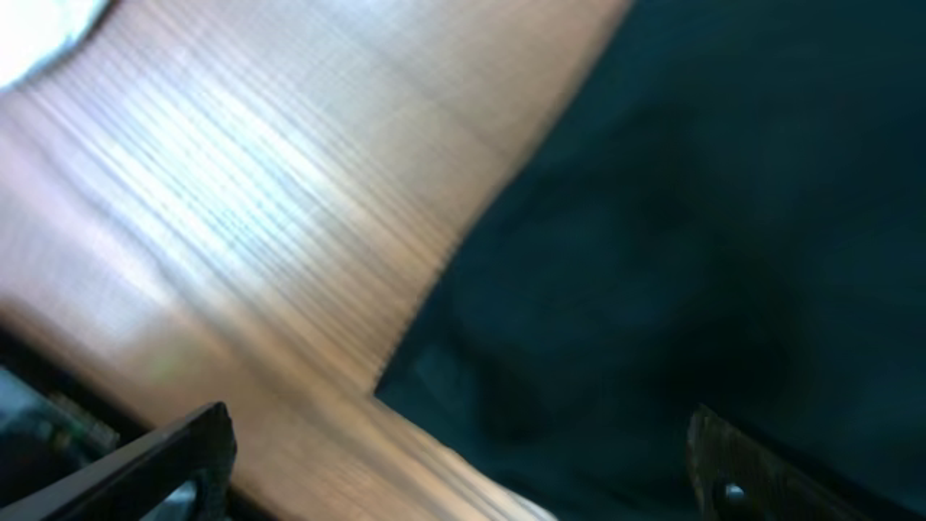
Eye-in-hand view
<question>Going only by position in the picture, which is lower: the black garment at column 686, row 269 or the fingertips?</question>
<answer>the fingertips</answer>
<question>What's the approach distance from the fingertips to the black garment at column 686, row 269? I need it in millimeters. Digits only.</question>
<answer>121</answer>
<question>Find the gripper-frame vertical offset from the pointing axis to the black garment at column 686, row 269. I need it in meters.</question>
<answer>down by 0.026</answer>
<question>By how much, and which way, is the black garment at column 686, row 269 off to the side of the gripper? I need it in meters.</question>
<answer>right by 0.103</answer>
